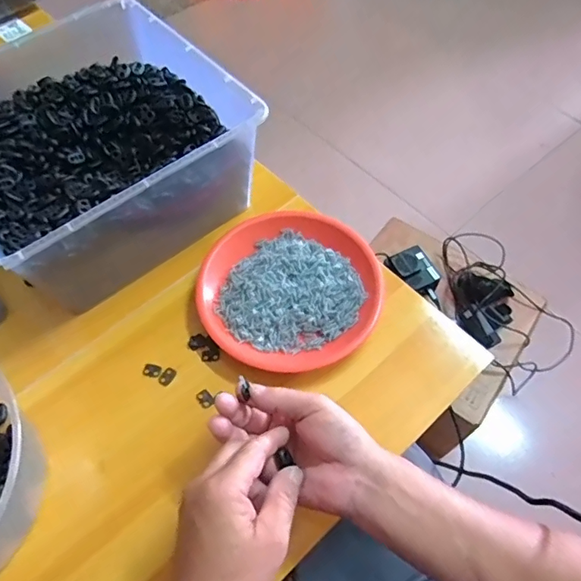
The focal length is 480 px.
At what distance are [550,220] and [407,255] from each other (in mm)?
803

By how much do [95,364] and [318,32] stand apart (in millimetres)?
1776

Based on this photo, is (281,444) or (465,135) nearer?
(281,444)

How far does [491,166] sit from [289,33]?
95.5 cm

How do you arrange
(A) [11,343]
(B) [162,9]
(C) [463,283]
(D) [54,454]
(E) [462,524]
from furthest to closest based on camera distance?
(B) [162,9], (C) [463,283], (A) [11,343], (D) [54,454], (E) [462,524]

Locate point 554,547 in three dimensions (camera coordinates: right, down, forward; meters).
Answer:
(0.188, 0.183, 0.341)

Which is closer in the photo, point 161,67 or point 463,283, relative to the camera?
point 161,67

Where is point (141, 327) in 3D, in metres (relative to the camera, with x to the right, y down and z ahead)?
(-0.162, 0.040, 0.518)

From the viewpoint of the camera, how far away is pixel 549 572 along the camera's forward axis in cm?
32.8

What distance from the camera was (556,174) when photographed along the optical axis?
138.3 cm

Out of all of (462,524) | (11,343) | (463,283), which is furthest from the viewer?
(463,283)

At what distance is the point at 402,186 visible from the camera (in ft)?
5.66

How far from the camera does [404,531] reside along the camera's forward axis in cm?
34.5

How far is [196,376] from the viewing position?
1.593 feet

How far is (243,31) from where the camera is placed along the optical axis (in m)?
1.83

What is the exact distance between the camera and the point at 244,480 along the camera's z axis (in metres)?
0.34

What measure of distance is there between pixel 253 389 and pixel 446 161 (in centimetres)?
148.9

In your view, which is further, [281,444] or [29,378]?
[29,378]

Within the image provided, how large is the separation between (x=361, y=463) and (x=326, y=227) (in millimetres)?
273

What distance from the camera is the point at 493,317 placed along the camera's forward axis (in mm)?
774

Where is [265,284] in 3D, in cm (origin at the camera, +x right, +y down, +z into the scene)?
(-2.7, -0.6, 50.9)

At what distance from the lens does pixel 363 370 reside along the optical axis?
0.47 metres

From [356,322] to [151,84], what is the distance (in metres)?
0.37
